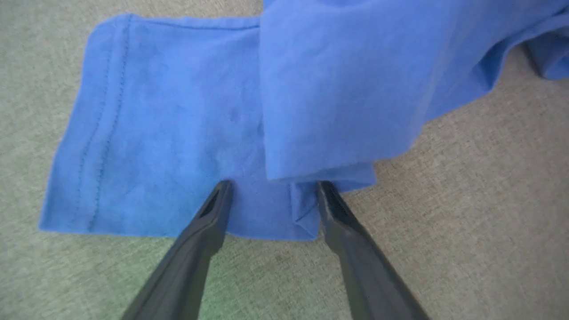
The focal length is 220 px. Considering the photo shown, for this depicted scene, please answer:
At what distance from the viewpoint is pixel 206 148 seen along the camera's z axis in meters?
0.101

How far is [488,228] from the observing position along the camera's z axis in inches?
4.39

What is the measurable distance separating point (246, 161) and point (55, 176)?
85 millimetres

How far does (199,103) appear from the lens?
10.4 centimetres

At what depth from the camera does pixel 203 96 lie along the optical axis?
105mm

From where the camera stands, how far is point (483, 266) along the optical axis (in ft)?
0.361

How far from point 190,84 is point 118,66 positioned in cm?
3.8

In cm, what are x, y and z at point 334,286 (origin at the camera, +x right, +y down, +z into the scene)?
(2.3, 5.3, 10.0)

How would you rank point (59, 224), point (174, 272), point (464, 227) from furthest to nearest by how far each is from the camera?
point (464, 227) → point (59, 224) → point (174, 272)

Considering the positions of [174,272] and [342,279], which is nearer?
[174,272]

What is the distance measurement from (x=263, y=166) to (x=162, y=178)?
46 mm

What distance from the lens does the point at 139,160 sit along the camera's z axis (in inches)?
3.86

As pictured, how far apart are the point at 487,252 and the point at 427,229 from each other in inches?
1.55

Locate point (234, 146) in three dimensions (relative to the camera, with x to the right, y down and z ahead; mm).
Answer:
(-23, -11, 102)

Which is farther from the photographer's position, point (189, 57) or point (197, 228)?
point (189, 57)

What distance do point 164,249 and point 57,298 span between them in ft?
0.168

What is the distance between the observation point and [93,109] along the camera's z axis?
101 millimetres

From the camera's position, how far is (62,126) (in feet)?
0.328

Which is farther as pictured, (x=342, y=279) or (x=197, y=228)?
(x=342, y=279)

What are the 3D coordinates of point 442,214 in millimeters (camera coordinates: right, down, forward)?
(81, 23, 109)

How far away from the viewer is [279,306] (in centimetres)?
9.7

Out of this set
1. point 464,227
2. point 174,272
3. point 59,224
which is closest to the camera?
point 174,272
